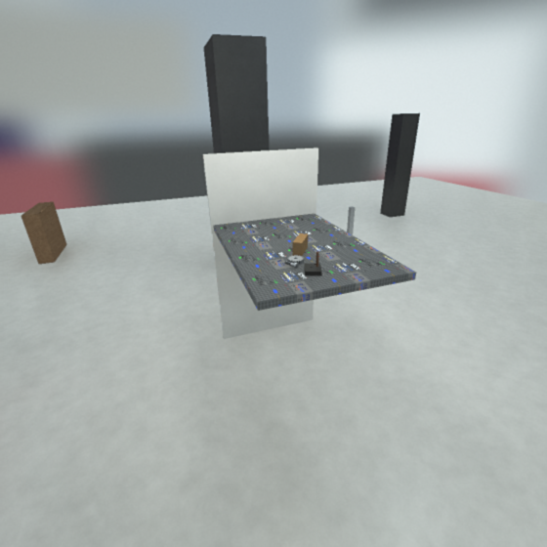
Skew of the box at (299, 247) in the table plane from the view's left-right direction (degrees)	72
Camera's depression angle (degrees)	26
